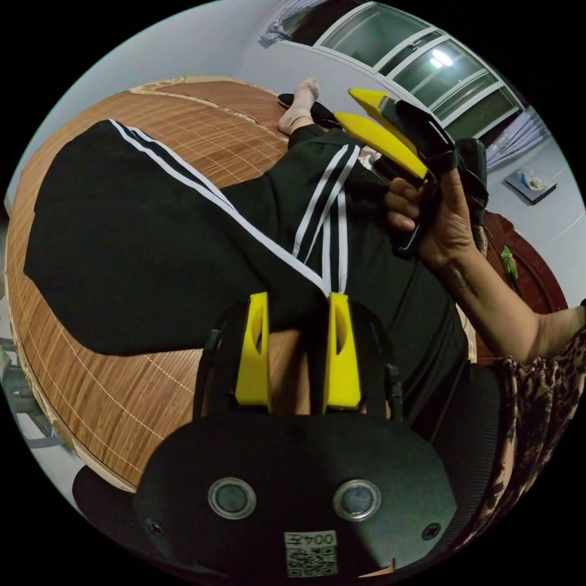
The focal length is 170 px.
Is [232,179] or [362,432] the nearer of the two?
[362,432]

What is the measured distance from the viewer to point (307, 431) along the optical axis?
0.047 metres

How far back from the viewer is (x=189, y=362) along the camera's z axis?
189 mm

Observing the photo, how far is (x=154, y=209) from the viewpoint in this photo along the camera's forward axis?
0.198 m

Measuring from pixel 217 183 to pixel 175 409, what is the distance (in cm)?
40.1

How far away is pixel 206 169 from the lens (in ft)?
0.946

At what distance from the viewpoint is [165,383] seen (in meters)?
0.165

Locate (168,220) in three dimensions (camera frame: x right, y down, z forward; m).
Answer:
(-0.195, -0.119, 0.206)

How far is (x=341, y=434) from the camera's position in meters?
0.045

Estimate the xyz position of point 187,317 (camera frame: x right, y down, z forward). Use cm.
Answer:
(-13.0, 2.3, 18.3)

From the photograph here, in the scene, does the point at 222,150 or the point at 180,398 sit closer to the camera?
the point at 180,398

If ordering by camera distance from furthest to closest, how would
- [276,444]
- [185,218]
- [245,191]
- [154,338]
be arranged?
[245,191] > [185,218] > [154,338] > [276,444]

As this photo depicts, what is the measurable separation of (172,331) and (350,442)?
0.707 feet

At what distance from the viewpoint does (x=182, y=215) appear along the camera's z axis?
217mm

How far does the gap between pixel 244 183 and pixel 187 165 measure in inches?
5.45

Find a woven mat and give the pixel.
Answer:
(122, 403)

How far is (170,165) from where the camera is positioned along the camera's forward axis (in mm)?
230

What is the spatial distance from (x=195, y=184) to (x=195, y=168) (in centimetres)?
9.6
